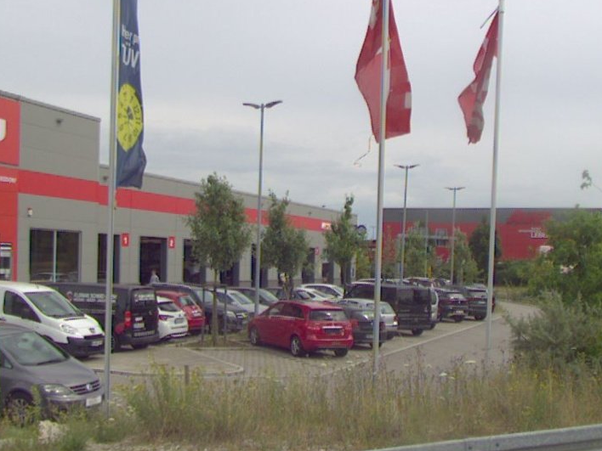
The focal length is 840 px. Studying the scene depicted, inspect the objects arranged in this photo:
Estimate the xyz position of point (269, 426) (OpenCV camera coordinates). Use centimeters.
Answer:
(-33, 201, 861)

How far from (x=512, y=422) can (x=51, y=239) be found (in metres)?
33.2

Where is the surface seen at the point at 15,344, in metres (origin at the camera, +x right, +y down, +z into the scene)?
(-5.47, 2.20, 15.78)

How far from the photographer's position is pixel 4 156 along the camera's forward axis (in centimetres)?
3583

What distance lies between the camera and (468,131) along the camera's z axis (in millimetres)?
19588

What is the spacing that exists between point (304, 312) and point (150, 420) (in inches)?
651

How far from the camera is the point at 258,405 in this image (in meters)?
9.81

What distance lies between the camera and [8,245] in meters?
36.0

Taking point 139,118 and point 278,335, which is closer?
point 139,118

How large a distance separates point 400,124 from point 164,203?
118 ft

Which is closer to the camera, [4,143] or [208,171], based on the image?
[208,171]

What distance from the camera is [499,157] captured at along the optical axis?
16.9 metres

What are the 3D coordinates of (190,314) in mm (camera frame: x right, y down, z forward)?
(-3786, 2923, 28395)

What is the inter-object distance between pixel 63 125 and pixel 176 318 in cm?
1706

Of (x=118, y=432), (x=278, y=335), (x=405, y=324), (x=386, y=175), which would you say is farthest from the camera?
(x=405, y=324)

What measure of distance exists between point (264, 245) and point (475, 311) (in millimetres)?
16773

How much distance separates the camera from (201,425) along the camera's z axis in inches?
317

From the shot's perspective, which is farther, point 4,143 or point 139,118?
point 4,143

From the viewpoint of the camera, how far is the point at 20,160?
121ft

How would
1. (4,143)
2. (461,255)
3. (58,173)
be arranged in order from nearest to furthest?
(4,143) → (58,173) → (461,255)

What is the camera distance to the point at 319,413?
31.5 feet

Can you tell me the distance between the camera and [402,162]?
47546 mm

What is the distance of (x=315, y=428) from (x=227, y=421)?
3.23ft
